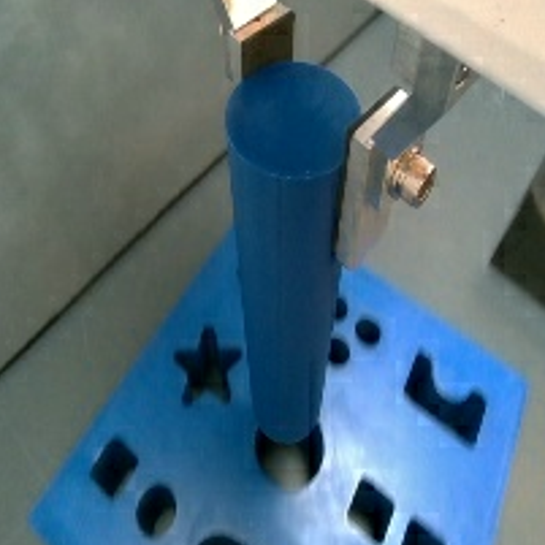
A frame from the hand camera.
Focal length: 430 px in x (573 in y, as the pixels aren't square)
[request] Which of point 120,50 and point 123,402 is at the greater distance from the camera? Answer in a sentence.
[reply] Point 120,50 is further.
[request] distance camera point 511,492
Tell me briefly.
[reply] 30.2 centimeters.
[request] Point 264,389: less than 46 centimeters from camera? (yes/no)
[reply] yes
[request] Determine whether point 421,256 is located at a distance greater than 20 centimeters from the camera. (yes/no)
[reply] yes
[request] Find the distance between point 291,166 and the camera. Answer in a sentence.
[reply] The depth is 11.6 centimeters.
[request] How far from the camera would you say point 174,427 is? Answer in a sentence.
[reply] That's 26.3 centimeters.
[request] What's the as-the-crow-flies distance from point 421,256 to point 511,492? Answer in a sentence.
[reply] I get 16.4 centimeters.
